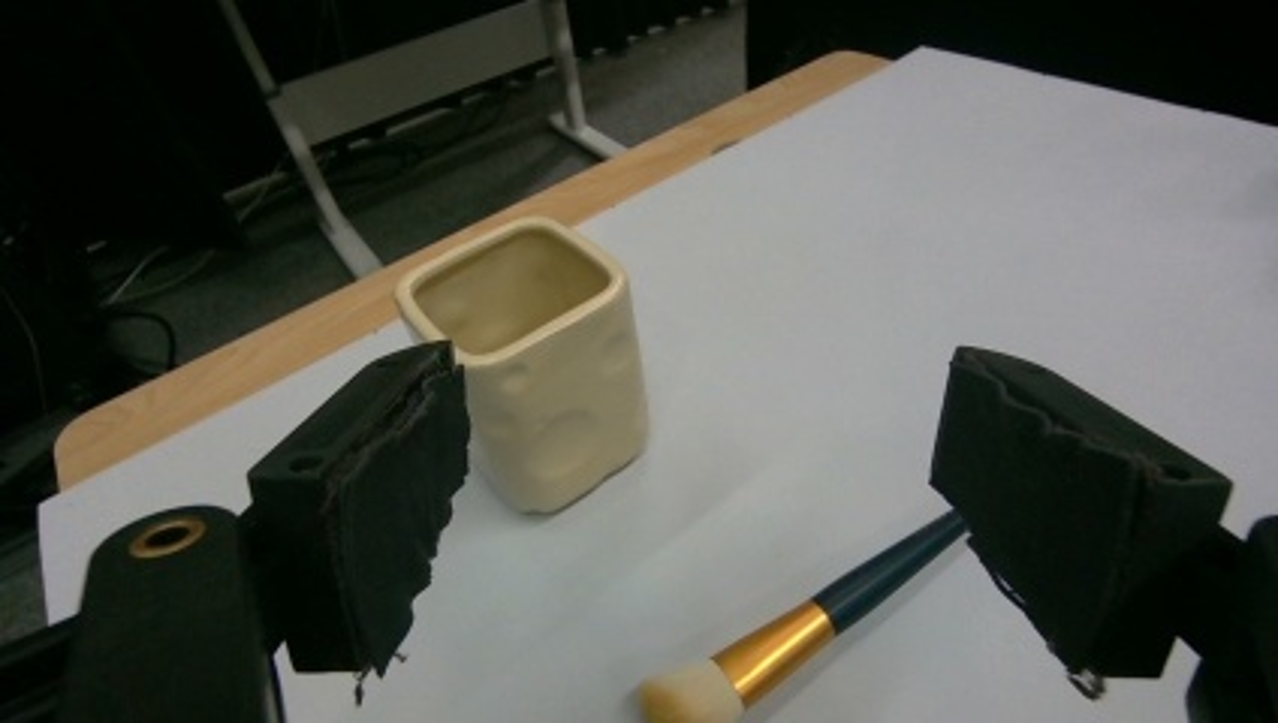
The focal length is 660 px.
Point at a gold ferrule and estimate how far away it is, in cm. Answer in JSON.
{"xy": [764, 655], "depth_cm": 24.2}
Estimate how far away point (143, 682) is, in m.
0.048
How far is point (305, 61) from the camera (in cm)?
159.9
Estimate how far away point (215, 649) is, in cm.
5.1
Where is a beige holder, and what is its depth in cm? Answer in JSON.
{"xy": [519, 293], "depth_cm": 32.3}
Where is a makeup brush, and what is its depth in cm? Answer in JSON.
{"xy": [706, 691], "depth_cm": 23.1}
